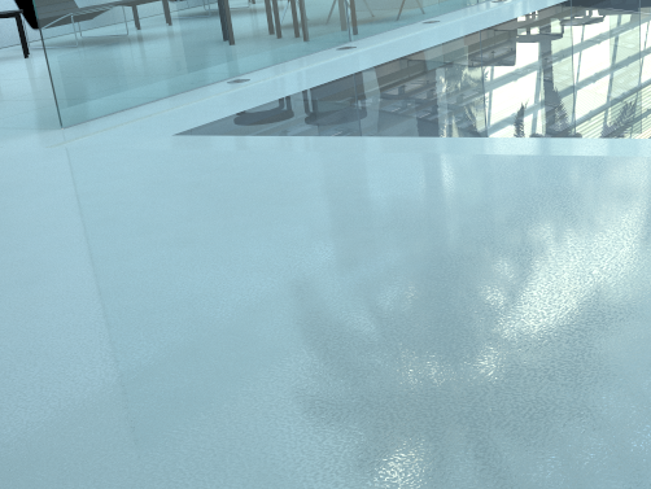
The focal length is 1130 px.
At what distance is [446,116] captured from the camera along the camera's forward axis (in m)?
7.42

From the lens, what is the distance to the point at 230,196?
18.9ft

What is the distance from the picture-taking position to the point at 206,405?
3.25 m

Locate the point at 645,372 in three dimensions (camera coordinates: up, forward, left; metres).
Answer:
(-0.35, 3.08, -0.89)

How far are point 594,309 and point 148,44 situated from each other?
6243mm

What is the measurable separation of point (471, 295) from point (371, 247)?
80 centimetres

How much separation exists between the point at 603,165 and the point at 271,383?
2692mm

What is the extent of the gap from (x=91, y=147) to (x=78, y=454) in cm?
493

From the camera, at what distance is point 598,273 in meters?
3.95

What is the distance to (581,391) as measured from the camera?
3019mm

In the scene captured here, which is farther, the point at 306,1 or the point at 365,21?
the point at 365,21

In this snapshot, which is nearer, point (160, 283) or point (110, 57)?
point (160, 283)

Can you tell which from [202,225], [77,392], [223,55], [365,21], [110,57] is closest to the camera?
[77,392]

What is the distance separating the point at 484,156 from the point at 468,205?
38.2 inches

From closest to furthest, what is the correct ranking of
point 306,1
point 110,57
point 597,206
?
1. point 597,206
2. point 110,57
3. point 306,1

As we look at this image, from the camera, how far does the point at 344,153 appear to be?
6.45 meters

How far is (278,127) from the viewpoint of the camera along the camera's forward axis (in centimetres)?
774

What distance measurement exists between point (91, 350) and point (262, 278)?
2.66 ft

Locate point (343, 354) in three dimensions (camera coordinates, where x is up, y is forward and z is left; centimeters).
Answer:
(-34, 350, -5)

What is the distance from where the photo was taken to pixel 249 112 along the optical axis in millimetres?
8501

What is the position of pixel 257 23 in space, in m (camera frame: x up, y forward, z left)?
(1.88, 10.31, 0.58)

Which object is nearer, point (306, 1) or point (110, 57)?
point (110, 57)

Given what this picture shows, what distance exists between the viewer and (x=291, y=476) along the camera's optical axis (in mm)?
2749
